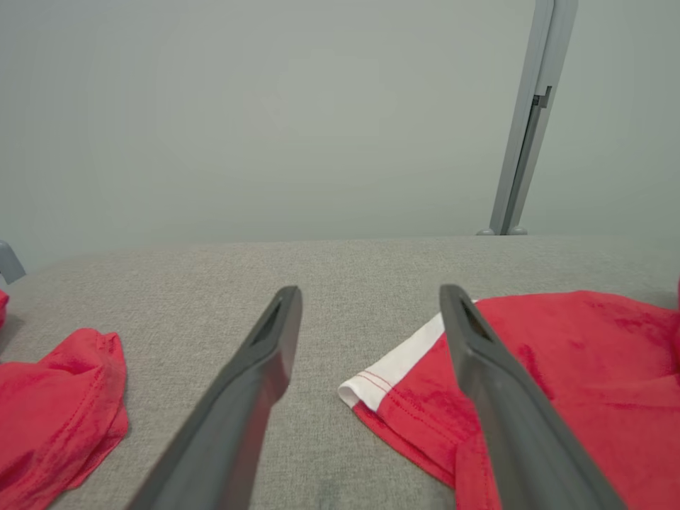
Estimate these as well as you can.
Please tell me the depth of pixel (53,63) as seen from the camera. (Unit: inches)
22.4 in

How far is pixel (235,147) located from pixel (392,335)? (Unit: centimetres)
50.4 cm

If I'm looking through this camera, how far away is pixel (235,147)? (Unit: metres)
0.628 m

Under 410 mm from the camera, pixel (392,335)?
yes

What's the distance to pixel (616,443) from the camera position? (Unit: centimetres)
12.8 cm

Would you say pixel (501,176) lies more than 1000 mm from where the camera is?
no

